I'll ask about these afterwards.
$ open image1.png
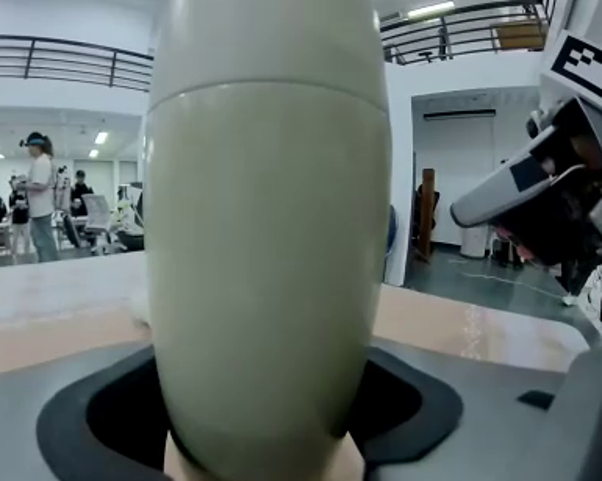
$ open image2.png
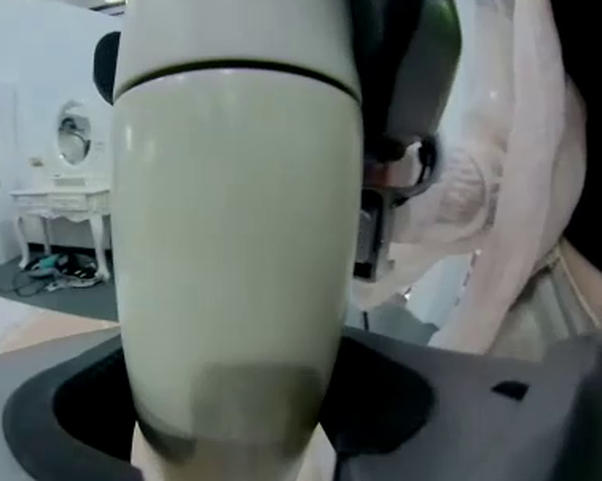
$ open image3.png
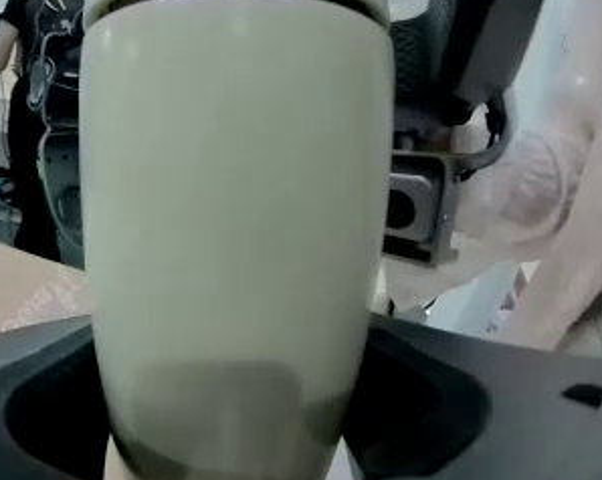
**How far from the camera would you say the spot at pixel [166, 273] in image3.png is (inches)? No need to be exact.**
approx. 4 in

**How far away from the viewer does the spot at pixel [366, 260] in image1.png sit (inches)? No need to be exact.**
approx. 3 in

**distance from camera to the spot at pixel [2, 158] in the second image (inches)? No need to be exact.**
approx. 42 in

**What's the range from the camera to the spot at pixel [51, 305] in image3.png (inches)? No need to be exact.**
approx. 10 in

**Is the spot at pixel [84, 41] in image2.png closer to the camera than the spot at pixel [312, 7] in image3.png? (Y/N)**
N

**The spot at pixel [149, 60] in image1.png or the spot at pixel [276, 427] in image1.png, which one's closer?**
the spot at pixel [276, 427] in image1.png

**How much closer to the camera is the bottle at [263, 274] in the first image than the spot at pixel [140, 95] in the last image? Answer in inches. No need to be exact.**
1 in

